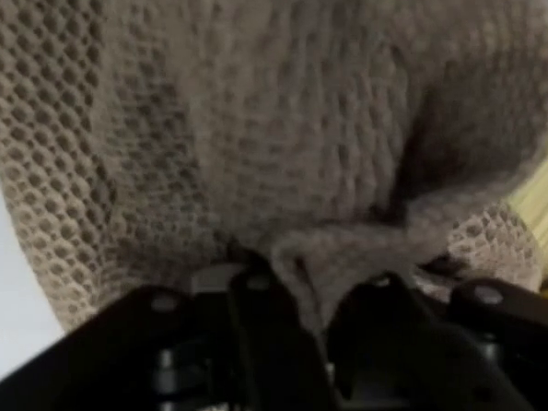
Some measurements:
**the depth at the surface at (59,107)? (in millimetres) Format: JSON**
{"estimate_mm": 148}

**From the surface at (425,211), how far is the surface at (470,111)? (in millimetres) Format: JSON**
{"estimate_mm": 21}

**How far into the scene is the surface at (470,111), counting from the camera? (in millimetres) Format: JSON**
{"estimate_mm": 137}

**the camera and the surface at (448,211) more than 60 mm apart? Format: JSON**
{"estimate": true}

